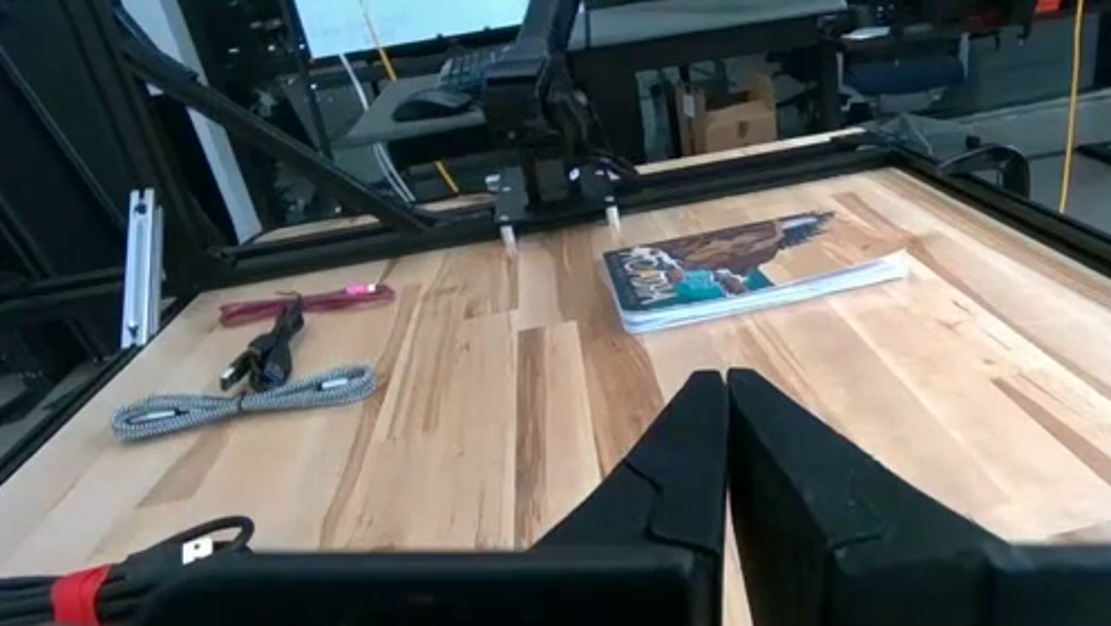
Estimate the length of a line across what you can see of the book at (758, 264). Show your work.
Physical size ≈ 22.8 cm
Opposite edges: (613, 294), (885, 239)
Size in the image = √((885 - 613)² + (294 - 239)²) = 278 px
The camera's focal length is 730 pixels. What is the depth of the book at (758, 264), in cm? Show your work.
Distance = focal length · physical size / size in the image = 730 · 22.8 / 278 = 59.9 cm
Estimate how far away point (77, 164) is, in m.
2.457
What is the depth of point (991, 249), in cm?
55.5
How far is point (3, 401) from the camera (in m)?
2.383
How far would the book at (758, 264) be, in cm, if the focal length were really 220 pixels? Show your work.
Distance = focal length · physical size / size in the image = 220 · 22.8 / 278 = 18.0 cm
